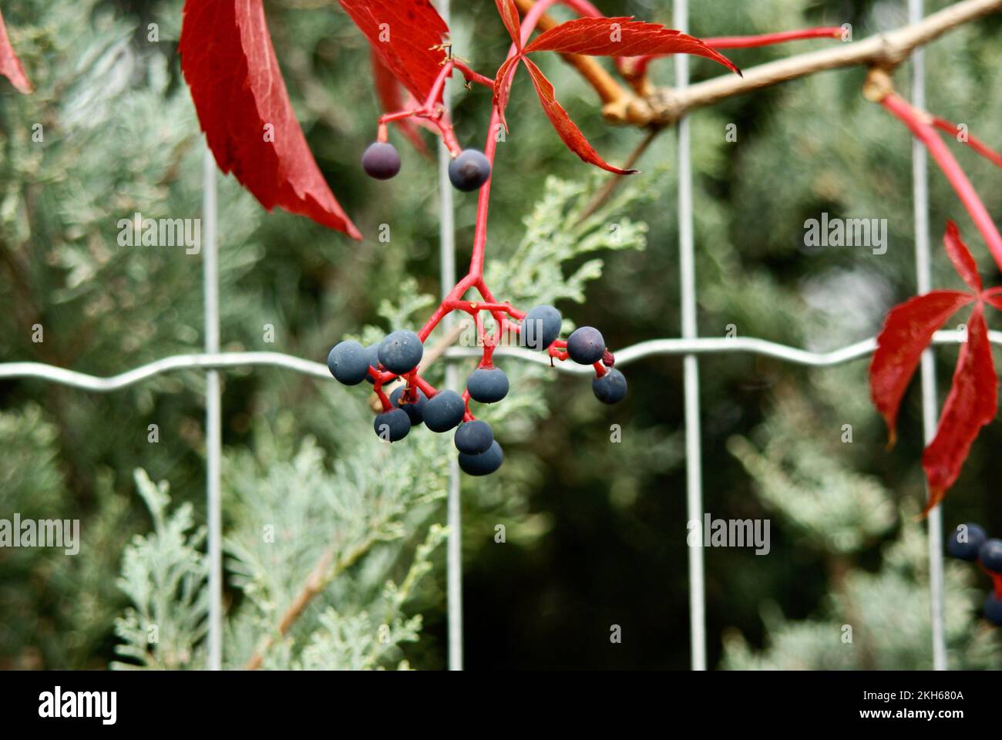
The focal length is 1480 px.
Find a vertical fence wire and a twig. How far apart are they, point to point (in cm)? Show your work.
Vertical fence wire: pixel (213, 425), depth ≈ 31.8 cm
Twig: pixel (617, 177), depth ≈ 34.6 cm
Difference in the image plane ≈ 10.5 cm
Depth difference = 34.6 − 31.8 = 2.8 cm
Total distance = √(difference in the image plane² + depth difference²) = √(10.5² + 2.8²) = 10.9 cm
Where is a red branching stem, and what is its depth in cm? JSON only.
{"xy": [734, 44], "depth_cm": 31.8}
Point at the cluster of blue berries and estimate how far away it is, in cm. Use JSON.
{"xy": [477, 384], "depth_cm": 25.0}
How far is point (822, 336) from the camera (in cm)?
45.9
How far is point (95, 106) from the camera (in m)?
0.407
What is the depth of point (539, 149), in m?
0.443
